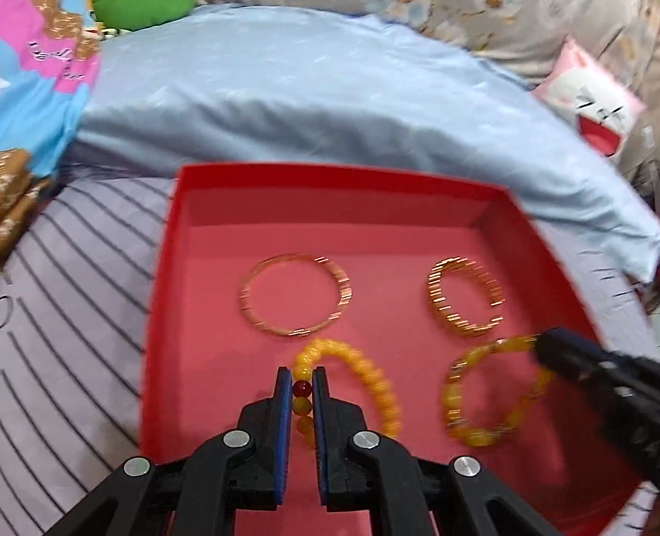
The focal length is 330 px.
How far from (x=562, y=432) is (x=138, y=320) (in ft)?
0.90

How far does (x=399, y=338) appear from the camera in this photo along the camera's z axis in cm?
18.0

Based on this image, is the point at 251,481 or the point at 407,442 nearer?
the point at 251,481

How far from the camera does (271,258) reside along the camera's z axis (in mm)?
196

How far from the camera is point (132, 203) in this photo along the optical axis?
8.28 inches

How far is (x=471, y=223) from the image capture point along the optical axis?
0.26 meters

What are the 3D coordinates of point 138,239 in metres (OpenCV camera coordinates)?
(-0.127, -0.021, 0.190)

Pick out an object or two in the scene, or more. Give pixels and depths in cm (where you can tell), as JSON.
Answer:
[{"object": "thin gold bangle", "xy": [295, 294]}, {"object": "lilac striped sheet", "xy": [56, 329], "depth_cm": 13.6}, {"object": "light blue pillow", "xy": [327, 106], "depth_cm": 29.7}, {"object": "amber bead bracelet", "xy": [455, 400]}, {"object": "yellow bead bracelet", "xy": [374, 387]}, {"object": "red tray", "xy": [216, 173], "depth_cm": 17.9}]

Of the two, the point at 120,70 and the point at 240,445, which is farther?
the point at 120,70

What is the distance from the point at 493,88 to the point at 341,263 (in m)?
0.77

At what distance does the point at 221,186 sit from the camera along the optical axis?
0.19 metres

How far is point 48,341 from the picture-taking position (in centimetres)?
13.0

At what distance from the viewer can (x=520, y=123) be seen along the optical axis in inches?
19.32

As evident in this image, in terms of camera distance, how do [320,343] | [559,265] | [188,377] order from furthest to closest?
[559,265]
[320,343]
[188,377]

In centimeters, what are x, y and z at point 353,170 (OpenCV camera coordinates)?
(1.5, -6.2, 20.0)

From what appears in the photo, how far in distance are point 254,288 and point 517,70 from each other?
1.25m

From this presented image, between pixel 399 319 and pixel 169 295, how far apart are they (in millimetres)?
128

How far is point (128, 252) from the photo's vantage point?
0.596ft
